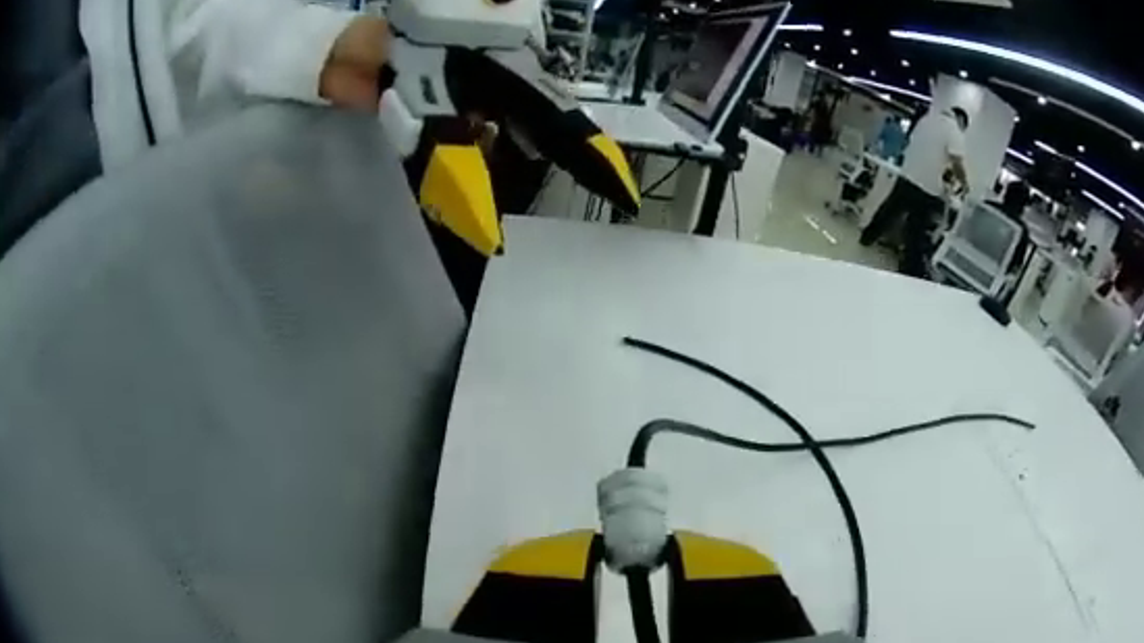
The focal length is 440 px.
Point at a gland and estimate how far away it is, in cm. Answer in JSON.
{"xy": [635, 517], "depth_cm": 11.8}
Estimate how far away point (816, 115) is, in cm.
533.8
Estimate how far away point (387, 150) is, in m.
0.292
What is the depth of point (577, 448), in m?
0.306
